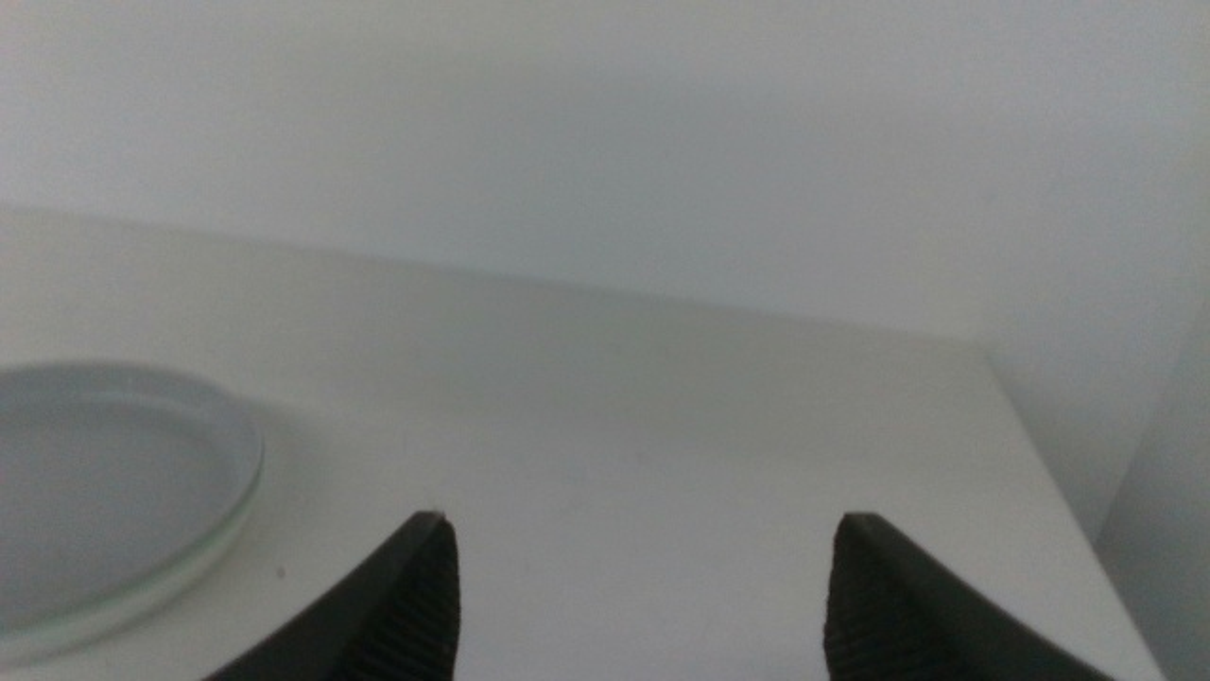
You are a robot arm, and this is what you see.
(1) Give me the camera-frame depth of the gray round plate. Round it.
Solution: About 16 inches
